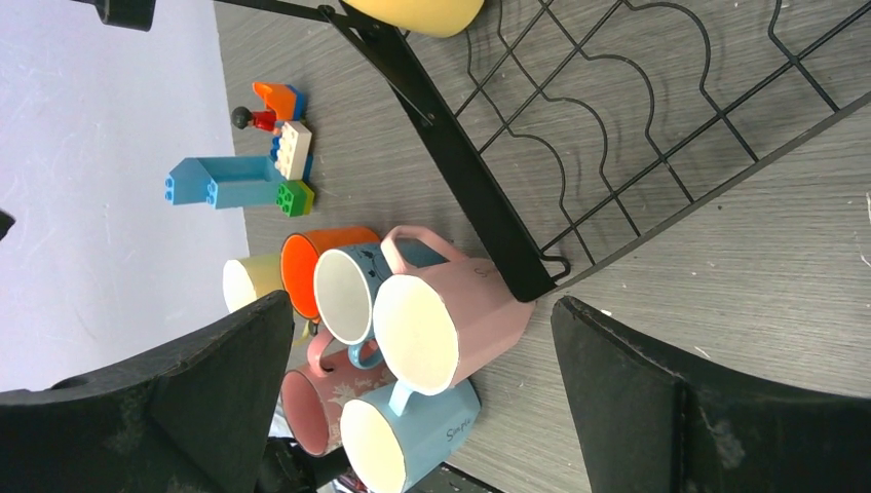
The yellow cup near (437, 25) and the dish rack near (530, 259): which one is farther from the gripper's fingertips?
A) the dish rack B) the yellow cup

B

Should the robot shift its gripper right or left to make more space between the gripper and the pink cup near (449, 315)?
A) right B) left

B

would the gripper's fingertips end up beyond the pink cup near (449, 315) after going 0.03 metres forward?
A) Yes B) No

B

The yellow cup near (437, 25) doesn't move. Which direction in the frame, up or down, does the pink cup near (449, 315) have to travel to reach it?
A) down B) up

B

